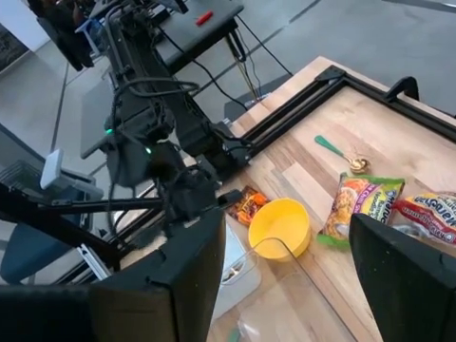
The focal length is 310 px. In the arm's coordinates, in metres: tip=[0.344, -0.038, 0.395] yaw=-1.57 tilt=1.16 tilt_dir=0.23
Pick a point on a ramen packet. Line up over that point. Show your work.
Ramen packet: pixel (369, 193)
Going straight down, the gripper lands: below the picture
Error right in the picture: about 0.013 m
Error up in the picture: about 0.268 m
Picture right, in the arm's axes = (cos(yaw), sin(yaw)) = (cos(-1.57), sin(-1.57)) = (0.001, -1.000)
Picture up, in the arm's axes = (-sin(yaw), cos(yaw)) = (1.000, 0.001)
Move = error right * picture right + error up * picture up = 0.013 * (0.001, -1.000) + 0.268 * (1.000, 0.001) = (0.268, -0.013) m
Goal = tip + move = (0.344, -0.038) + (0.268, -0.013) = (0.612, -0.051) m
Distance to move = sqrt(0.268^2 + (-0.013)^2) = 0.268 m
Lined up before the move (within 0.02 m)? 0.268 >= 0.02, so no
